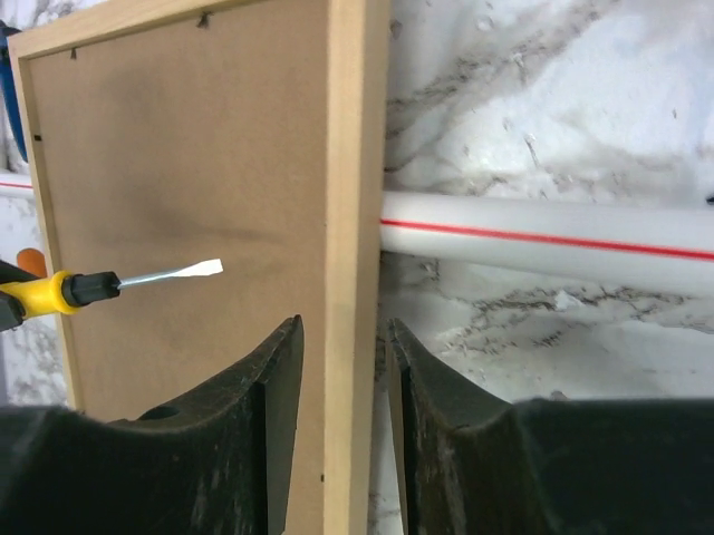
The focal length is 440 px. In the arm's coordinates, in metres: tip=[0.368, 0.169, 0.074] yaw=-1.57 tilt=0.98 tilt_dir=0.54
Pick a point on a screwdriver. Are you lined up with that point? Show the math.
Screwdriver: at (63, 292)
Spot straight below the gripper: (428, 304)
Offset right in the image ≈ -0.115 m
Offset up in the image ≈ 0.011 m
Image right, in the arm's axes = (cos(yaw), sin(yaw)) = (cos(-1.57), sin(-1.57)) = (0.001, -1.000)
Image up, in the arm's axes = (-sin(yaw), cos(yaw)) = (1.000, 0.001)
Move = offset right * image right + offset up * image up = -0.115 * (0.001, -1.000) + 0.011 * (1.000, 0.001) = (0.011, 0.115) m
New position = tip + move = (0.368, 0.169) + (0.011, 0.115) = (0.379, 0.284) m
Length of the move = sqrt(0.011^2 + 0.115^2) = 0.116 m
Lined up (within 0.02 m)? 0.116 >= 0.02, so no
